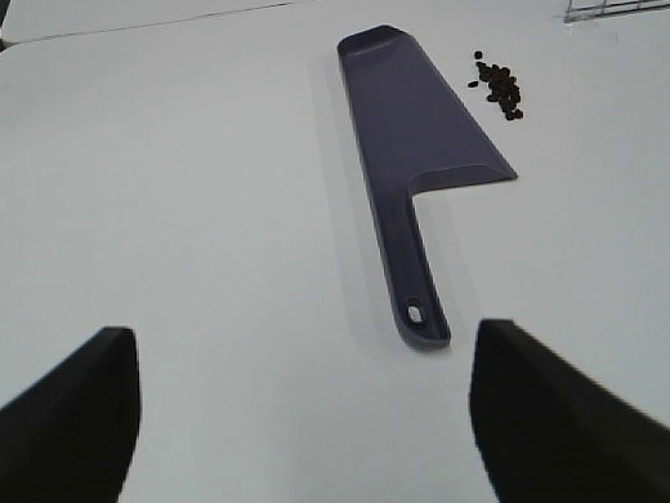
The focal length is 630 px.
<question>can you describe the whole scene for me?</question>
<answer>a dark dustpan with a long handle lies on a plain white table, with a small pile of dark brown bean-like bits just to its right. two black gripper fingers poke in from the bottom corners, and a bit of metal wire shows at the top right edge.</answer>
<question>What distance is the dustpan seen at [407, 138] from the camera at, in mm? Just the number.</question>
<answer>489</answer>
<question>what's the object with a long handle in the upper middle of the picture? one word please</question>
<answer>dustpan</answer>
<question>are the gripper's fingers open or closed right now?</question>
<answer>they're open, with a wide gap between them.</answer>
